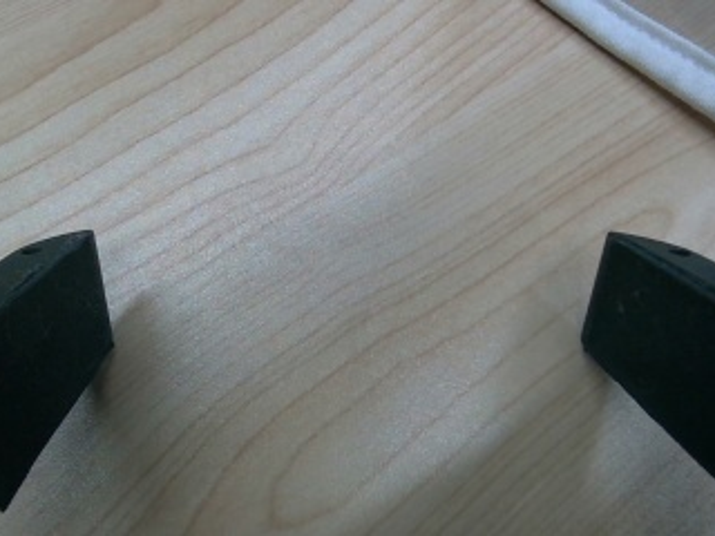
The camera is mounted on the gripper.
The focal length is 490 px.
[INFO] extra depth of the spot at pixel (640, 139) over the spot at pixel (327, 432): 3.2cm.
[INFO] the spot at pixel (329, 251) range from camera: 10.4cm.
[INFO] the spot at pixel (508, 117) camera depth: 12.2cm.
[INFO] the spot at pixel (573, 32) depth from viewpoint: 13.4cm.
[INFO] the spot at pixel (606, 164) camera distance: 11.9cm.
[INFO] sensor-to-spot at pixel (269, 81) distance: 11.8cm.
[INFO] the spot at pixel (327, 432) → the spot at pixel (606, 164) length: 8.9cm.
